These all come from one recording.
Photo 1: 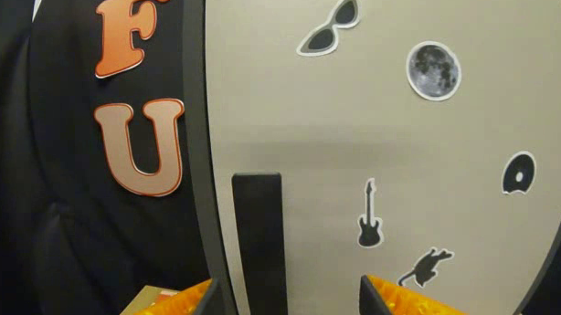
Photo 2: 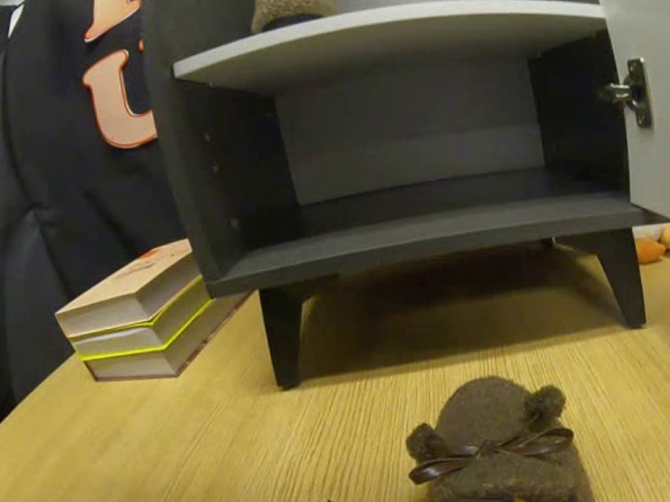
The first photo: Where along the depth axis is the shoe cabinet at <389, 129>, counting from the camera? 19.3 centimeters
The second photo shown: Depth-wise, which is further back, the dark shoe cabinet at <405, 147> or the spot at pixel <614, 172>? the dark shoe cabinet at <405, 147>
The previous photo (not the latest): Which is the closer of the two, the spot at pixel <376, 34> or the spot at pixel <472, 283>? the spot at pixel <376, 34>
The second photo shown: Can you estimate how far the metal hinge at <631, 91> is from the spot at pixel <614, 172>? 10.0 centimeters
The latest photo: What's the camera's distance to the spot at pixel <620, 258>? 29.1 centimeters
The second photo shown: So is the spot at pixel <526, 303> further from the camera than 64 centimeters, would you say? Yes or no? no
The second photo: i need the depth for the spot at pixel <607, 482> 15.9 centimeters
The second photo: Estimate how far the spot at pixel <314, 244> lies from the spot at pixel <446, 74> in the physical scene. 32.0 centimeters
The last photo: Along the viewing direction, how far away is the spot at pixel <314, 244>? 32.9 centimeters
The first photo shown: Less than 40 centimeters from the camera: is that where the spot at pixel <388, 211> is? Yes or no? yes
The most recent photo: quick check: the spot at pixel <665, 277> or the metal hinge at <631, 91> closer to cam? the metal hinge at <631, 91>
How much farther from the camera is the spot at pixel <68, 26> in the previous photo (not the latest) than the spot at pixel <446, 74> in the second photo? 23.1 centimeters
